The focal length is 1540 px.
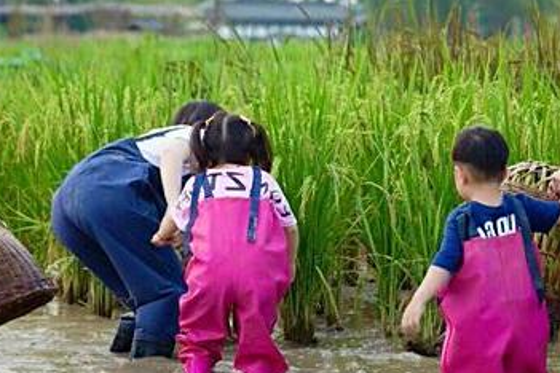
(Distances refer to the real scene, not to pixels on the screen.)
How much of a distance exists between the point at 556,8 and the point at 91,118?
3.52m

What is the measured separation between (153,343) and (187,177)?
29.5 inches

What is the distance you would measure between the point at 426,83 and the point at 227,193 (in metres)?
2.59

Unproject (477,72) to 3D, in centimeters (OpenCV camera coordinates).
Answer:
(117, -67, 906)

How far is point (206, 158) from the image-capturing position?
20.0 feet

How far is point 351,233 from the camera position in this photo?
6.99 meters

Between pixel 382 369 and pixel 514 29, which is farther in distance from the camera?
pixel 514 29

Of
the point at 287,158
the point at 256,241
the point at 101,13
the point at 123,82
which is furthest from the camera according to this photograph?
the point at 101,13

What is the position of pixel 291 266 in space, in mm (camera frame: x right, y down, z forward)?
(45, 317, 6107)

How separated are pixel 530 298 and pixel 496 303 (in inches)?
5.0

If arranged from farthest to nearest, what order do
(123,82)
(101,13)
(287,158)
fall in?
1. (101,13)
2. (123,82)
3. (287,158)

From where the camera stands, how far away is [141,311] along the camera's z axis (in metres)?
6.69

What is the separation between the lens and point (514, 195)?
5.15 m

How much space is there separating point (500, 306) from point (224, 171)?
1416 mm

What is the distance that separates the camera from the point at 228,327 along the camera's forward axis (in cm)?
648

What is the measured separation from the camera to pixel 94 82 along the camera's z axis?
913cm

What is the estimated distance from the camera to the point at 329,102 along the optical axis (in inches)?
297

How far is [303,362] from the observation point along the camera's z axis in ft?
21.5

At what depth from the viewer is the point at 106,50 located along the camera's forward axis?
498 inches

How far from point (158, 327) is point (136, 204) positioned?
535 mm

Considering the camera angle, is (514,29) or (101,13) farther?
(101,13)

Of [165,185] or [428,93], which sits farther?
[428,93]

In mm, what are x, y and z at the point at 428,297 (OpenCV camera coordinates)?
(482, 359, 5012)
